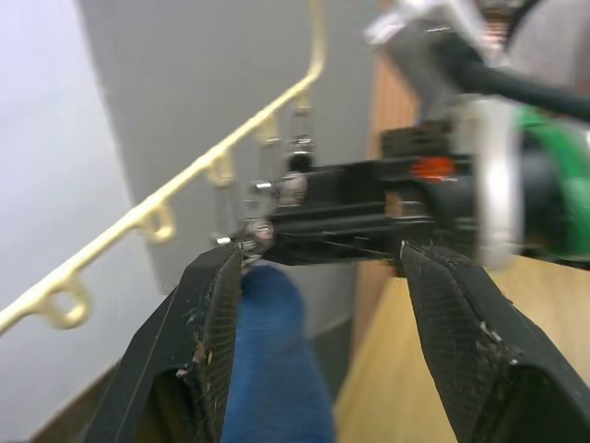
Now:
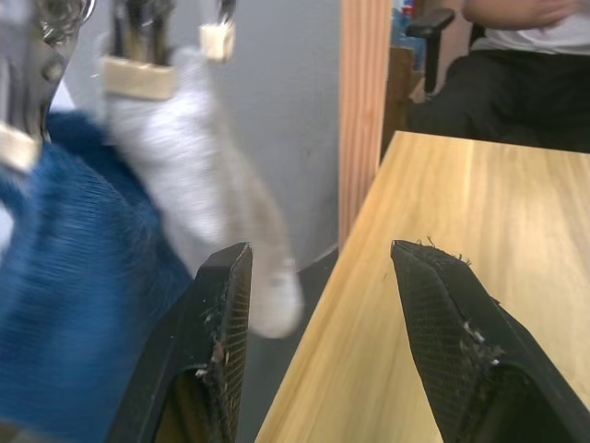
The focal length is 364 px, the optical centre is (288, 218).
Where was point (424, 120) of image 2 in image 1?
hidden
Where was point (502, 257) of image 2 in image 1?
hidden
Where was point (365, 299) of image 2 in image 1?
[375, 395]
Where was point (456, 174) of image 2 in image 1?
hidden
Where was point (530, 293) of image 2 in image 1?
hidden
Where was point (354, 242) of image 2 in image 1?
[367, 339]
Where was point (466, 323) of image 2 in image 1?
on the gripper
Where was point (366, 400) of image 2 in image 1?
out of view
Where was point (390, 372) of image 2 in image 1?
out of view
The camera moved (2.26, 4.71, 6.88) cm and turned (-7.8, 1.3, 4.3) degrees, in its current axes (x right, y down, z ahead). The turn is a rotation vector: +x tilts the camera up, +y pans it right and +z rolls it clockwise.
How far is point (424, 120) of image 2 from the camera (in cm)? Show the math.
Same point in image 1: hidden, so can't triangulate
Estimated depth ≈ 85.8 cm
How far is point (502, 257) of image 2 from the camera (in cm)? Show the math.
Same point in image 1: hidden, so can't triangulate
Estimated depth ≈ 29.1 cm
